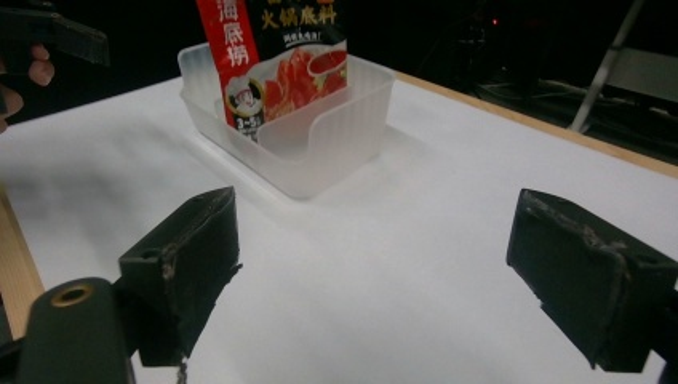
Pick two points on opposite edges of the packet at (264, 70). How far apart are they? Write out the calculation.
Real span ≈ 13.5 cm
Endpoints: (218, 70), (346, 70)
Apparent span = 346 - 218 = 128 px
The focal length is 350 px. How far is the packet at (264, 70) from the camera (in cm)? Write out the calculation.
Depth = focal length * real span / apparent span = 350 * 13.5 / 128 = 36.9 cm
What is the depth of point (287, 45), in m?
0.347
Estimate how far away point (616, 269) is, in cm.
6.3
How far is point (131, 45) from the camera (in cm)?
66.9
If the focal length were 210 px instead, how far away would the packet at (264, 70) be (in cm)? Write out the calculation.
Depth = focal length * real span / apparent span = 210 * 13.5 / 128 = 22.1 cm
